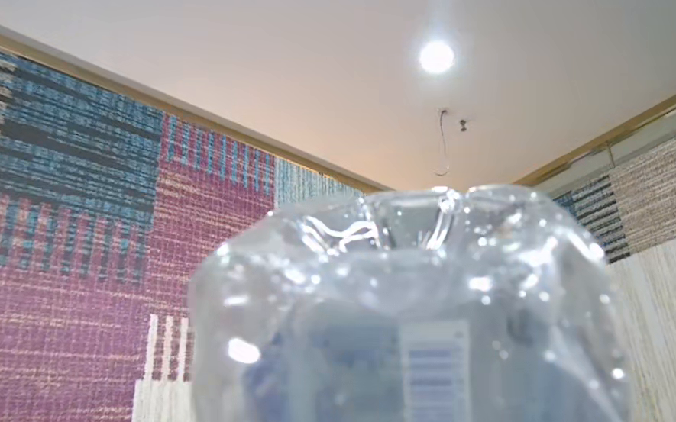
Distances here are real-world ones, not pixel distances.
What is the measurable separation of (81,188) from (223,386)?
0.521m

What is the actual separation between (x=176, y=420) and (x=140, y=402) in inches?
1.46

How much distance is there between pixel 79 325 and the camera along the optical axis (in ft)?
1.621

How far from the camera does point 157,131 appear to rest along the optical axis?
0.606 meters

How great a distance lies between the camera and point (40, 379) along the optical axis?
1.515 ft

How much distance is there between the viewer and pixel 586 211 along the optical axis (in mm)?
761

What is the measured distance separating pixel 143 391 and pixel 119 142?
236 mm

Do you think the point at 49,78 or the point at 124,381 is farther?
the point at 49,78

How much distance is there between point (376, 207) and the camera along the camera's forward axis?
77 mm

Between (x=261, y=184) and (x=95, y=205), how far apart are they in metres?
0.191

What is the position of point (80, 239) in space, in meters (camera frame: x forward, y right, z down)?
(0.520, -0.230, 0.027)

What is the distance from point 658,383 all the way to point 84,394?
2.181ft

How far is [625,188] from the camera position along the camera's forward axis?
2.352 feet

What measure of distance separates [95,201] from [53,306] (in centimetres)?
10.1

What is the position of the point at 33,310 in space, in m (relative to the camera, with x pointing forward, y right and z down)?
(0.476, -0.249, 0.081)

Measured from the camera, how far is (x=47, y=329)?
0.478 meters

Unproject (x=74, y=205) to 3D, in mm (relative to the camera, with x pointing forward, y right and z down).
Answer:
(527, -237, -2)

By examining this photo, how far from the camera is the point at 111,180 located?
55.6 centimetres

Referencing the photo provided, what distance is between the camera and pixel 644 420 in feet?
2.035
